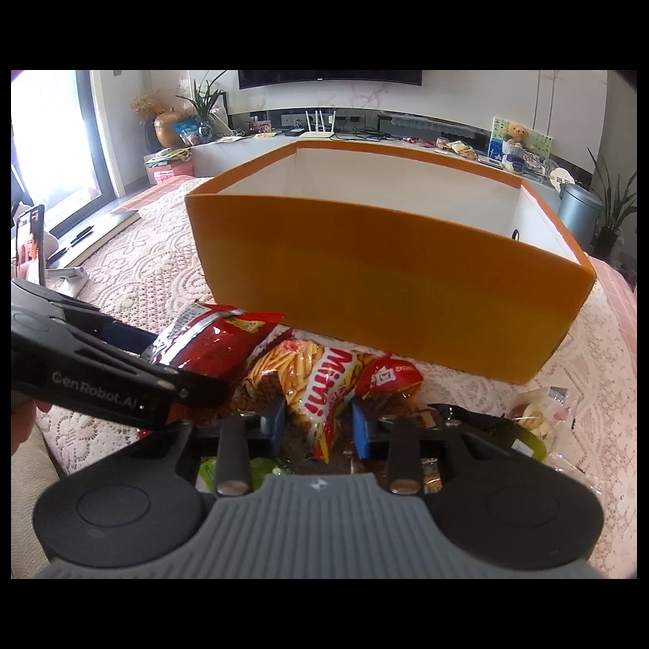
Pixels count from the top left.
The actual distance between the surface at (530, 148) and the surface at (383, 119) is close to 910 mm.
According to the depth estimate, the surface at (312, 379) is 137 mm from the camera.
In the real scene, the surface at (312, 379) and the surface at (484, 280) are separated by 123 mm, point to point.
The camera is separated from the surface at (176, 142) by 1735 mm.
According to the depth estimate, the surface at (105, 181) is 1941 mm from the camera.
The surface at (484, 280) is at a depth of 162 mm.
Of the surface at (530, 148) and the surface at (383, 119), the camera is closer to the surface at (530, 148).
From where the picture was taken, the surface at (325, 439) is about 125 mm away.
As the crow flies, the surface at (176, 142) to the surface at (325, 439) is 2511 mm.
